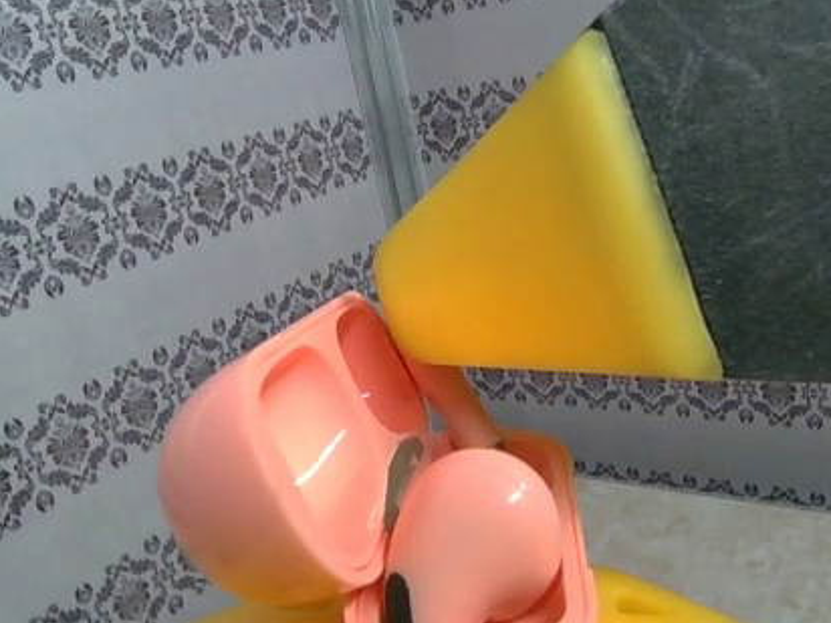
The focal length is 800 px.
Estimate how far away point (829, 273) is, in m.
0.073
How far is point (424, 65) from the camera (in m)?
0.761
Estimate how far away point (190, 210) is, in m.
0.627
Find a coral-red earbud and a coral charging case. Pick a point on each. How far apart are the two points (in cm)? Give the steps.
Coral-red earbud: pixel (472, 557), depth ≈ 7.5 cm
Coral charging case: pixel (281, 448), depth ≈ 7.3 cm
Offset in the image plane ≈ 2.1 cm
Depth offset = 7.5 - 7.3 = 0.2 cm
Straight-line distance = sqrt(offset in the image plane^2 + depth offset^2) = sqrt(2.1^2 + 0.2^2) = 2.1 cm
